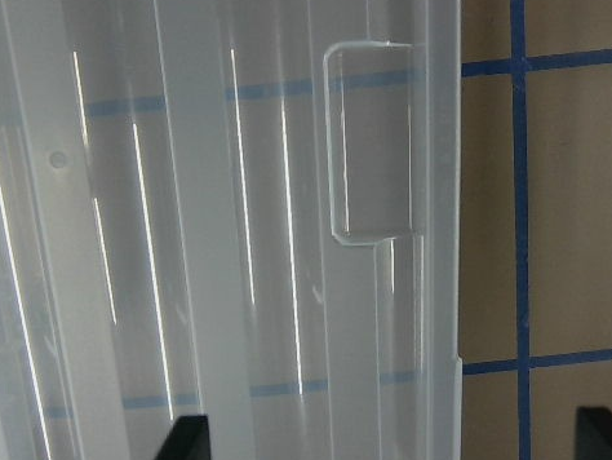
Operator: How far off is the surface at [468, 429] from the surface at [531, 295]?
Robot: 5.1 inches
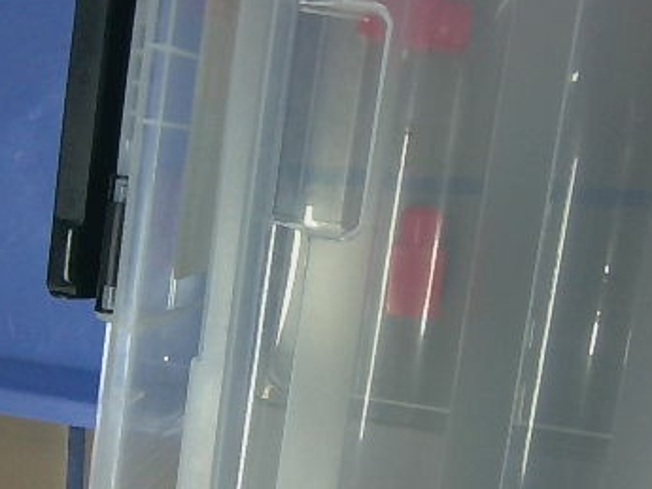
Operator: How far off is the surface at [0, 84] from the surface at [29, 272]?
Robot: 4.2 inches
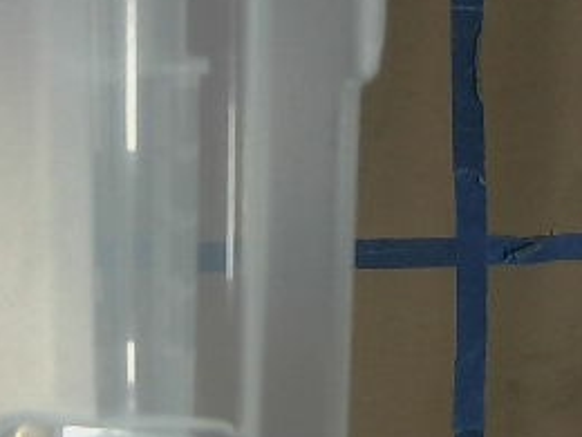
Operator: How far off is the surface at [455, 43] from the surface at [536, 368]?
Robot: 4.3 inches
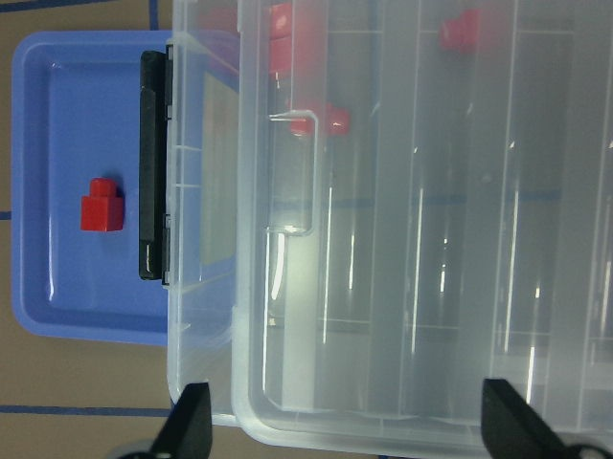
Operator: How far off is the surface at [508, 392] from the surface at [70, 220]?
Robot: 19.4 inches
